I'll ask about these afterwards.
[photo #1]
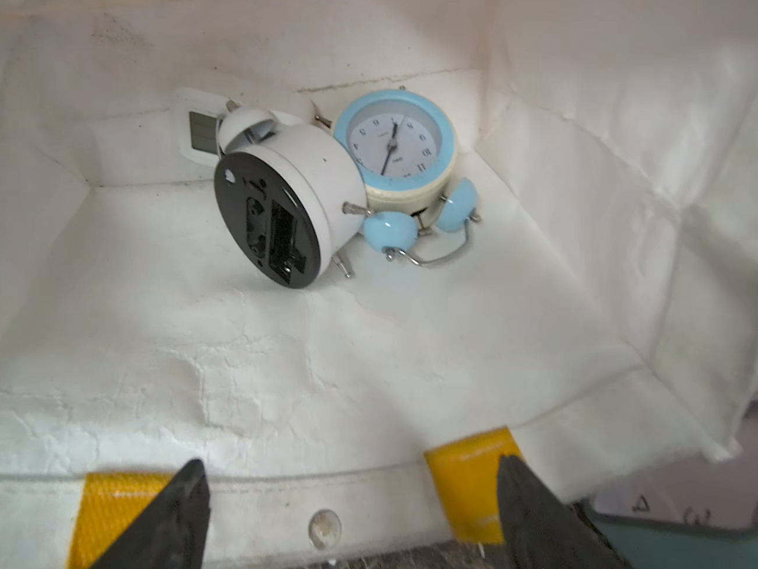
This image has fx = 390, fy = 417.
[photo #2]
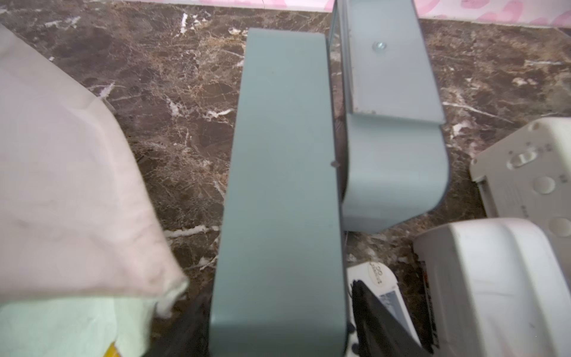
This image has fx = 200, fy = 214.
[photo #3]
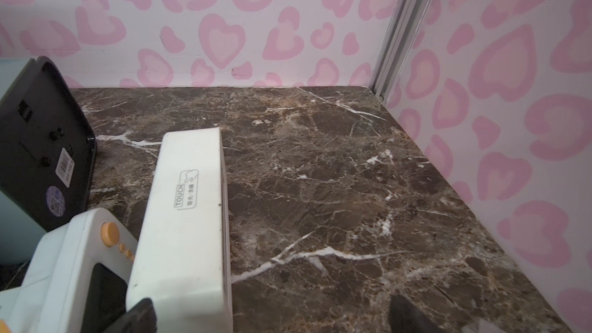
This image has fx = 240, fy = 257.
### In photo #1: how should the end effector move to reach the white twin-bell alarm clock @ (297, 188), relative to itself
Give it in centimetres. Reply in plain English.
Should be 2.8 cm to the left, 2.8 cm up and 12.5 cm forward.

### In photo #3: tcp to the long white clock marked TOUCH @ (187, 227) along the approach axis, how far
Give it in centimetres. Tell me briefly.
Something like 4.6 cm.

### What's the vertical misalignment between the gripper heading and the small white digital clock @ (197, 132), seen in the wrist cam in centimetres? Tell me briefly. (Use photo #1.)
Estimate: 4.3 cm up.

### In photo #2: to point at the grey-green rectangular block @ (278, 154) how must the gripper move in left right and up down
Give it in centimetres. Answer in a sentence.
Move the gripper 0.3 cm to the left and 6.1 cm up.

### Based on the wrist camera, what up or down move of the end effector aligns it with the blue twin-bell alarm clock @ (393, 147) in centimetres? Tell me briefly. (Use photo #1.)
Roughly 3.4 cm up.

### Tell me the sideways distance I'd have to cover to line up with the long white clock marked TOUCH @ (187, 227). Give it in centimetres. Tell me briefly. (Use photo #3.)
Roughly 4.8 cm to the left.

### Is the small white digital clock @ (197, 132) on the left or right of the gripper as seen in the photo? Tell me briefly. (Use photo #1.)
The small white digital clock @ (197, 132)? left.

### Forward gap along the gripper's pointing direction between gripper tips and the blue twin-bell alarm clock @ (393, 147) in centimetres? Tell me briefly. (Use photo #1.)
Roughly 18.8 cm.

